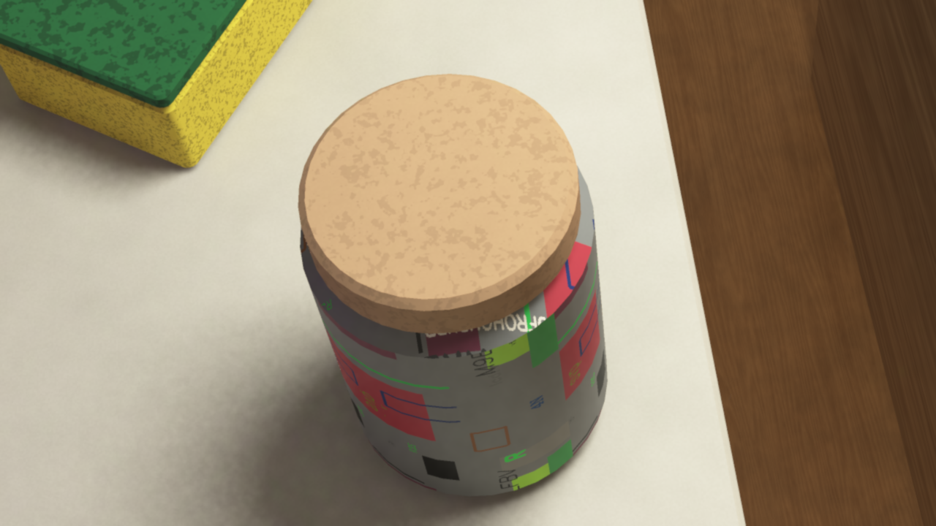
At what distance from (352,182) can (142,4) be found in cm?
15.8

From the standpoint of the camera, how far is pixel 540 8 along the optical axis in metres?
0.586

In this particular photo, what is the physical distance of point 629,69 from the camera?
569mm

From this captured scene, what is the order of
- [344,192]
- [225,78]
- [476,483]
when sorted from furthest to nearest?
[225,78] → [476,483] → [344,192]

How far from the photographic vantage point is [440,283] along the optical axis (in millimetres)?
409

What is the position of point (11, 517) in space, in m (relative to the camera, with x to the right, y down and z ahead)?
(-0.132, 0.073, 0.511)

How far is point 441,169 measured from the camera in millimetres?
426

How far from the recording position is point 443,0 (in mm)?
592

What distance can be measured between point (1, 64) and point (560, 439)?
226 mm

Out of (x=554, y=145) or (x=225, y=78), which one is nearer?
(x=554, y=145)

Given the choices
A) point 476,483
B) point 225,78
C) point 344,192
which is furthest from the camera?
point 225,78

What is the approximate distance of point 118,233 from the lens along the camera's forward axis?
0.558m

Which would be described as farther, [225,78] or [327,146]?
[225,78]

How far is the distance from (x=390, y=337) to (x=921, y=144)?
36.70 inches

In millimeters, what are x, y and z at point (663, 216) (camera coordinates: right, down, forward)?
(59, -14, 540)

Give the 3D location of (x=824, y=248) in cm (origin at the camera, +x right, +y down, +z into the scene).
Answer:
(32.5, -1.4, 161.9)

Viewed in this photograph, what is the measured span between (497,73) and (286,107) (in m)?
0.069

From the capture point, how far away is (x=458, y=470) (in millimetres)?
478

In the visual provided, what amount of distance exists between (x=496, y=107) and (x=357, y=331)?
0.064 m

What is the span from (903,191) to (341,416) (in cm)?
93.2

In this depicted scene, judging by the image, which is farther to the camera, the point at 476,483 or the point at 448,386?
the point at 476,483

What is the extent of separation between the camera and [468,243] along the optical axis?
414mm

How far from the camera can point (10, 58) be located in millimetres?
563
